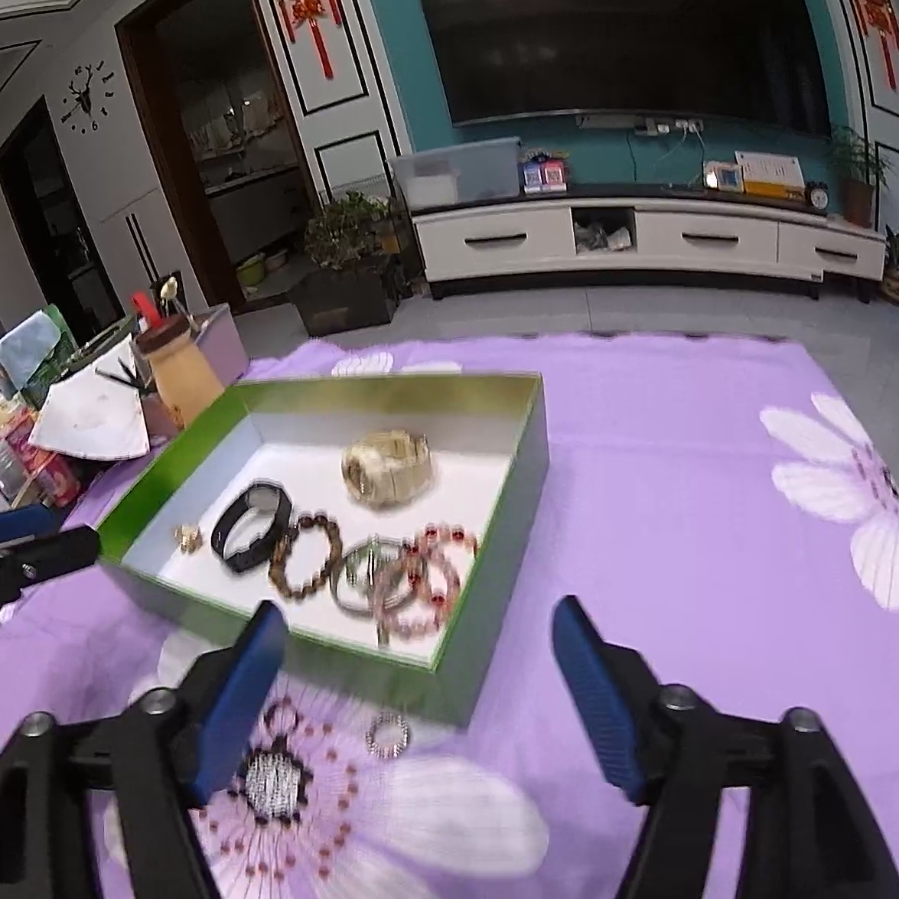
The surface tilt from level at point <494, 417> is 87°.
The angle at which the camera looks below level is 37°.
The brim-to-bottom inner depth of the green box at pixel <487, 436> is 2.9 inches.
